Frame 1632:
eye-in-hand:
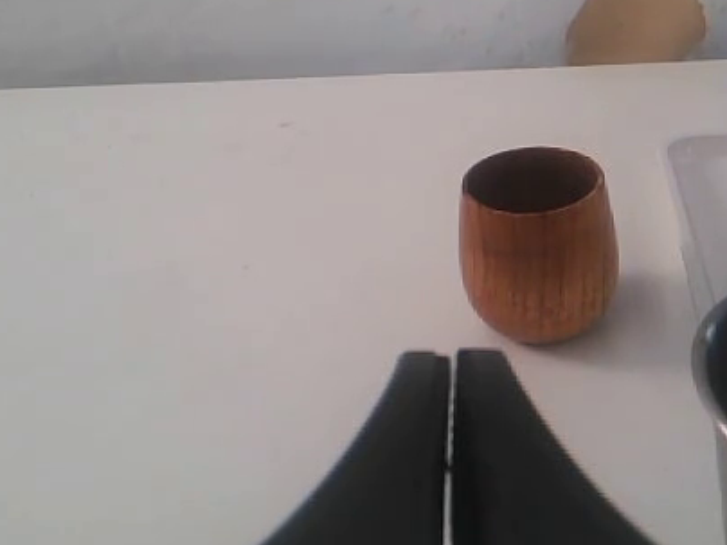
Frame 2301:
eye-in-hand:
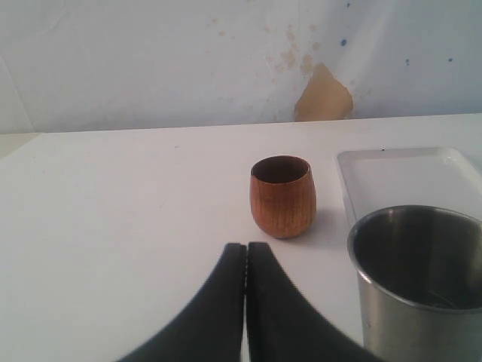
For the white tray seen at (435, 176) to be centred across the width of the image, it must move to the left.
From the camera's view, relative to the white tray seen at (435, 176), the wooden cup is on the left.
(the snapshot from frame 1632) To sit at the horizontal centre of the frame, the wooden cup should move left.
